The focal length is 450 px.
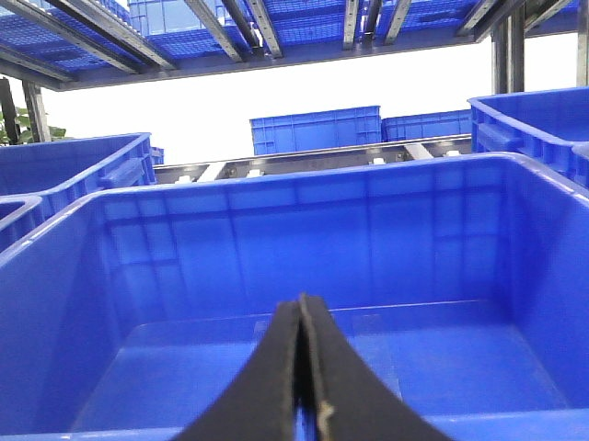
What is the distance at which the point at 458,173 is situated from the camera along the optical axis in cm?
43.5

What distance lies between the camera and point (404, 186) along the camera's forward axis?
44.1 centimetres

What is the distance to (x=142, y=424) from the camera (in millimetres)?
380

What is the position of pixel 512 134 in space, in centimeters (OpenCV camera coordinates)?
(26.8, -9.2, 55.6)

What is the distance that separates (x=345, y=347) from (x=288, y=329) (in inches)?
0.52

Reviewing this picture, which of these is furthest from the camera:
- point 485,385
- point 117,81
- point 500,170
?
point 117,81

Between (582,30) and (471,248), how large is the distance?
106.8 centimetres

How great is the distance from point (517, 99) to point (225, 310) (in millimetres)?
567

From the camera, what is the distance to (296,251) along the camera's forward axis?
1.546 feet

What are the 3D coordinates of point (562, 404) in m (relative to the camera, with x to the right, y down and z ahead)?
(0.207, 0.148, 0.348)

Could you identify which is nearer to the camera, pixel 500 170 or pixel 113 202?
pixel 500 170

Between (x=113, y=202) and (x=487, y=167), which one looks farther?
(x=113, y=202)

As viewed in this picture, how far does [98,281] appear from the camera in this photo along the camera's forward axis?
45.0cm

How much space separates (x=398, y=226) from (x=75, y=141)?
1.965ft

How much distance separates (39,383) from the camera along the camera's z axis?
347mm

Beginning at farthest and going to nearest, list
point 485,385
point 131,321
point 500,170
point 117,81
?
point 117,81 > point 131,321 > point 500,170 > point 485,385

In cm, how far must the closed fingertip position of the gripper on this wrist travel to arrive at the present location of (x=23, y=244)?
31.5

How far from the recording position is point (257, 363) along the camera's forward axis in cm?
8.3

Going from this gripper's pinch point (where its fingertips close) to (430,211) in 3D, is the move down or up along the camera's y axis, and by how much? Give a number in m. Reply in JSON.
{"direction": "up", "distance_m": 0.030}

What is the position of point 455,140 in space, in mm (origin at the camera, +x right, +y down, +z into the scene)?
(392, -168, 1093)

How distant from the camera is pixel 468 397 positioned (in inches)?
14.52

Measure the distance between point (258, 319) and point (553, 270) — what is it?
288 mm

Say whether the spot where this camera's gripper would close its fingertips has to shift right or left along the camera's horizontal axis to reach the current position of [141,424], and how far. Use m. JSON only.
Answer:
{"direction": "left", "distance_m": 0.128}

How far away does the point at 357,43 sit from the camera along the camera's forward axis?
1990 millimetres

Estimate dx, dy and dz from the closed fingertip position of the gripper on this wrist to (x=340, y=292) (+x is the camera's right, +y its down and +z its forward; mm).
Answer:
(50, 57, 371)

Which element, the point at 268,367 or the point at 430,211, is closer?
the point at 268,367

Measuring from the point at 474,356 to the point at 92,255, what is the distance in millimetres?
369
